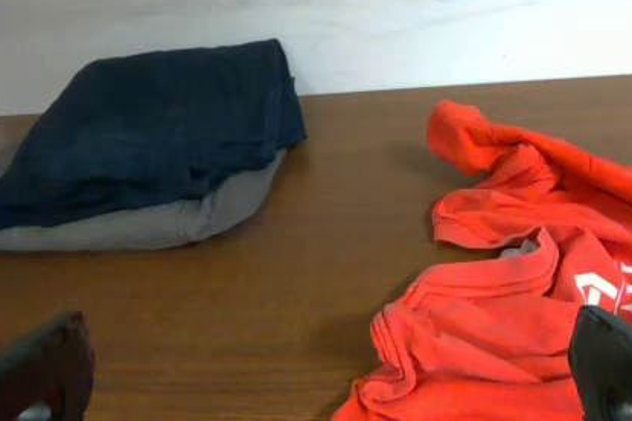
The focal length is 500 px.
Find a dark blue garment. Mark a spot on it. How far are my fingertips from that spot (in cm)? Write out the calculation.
Where the fingertips would meet: pixel (330, 335), depth ≈ 9.5 cm
Dark blue garment: pixel (162, 121), depth ≈ 46.8 cm
Ahead = object depth - fingertip depth = 46.8 - 9.5 = 37.3 cm
Right of the fingertips ≈ -16.4 cm
Down from the fingertips ≈ -7.0 cm
Distance = √(ahead² + right² + down²) = √(37.3² + (-16.4)² + (-7.0)²) = 41.3 cm
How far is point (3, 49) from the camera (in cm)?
63.8
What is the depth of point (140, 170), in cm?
40.1
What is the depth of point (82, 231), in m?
0.382
